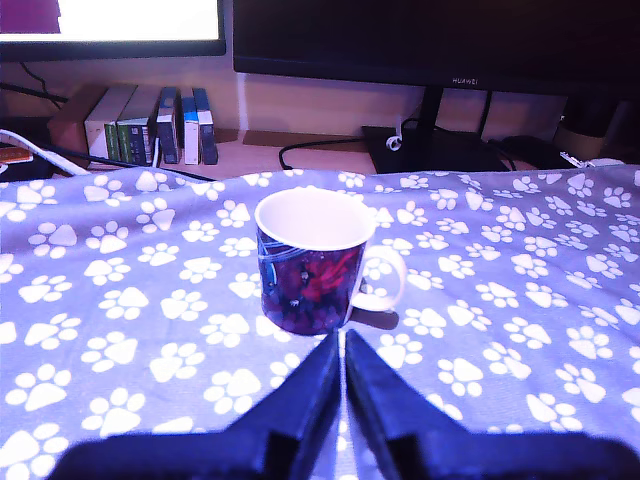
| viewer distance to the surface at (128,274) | 35.5 cm |
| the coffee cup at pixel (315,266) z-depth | 27.9 cm |
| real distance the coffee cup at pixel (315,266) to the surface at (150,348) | 12.2 cm |
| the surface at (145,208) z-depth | 39.4 cm |
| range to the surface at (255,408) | 8.6 cm |
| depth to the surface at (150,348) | 29.5 cm |
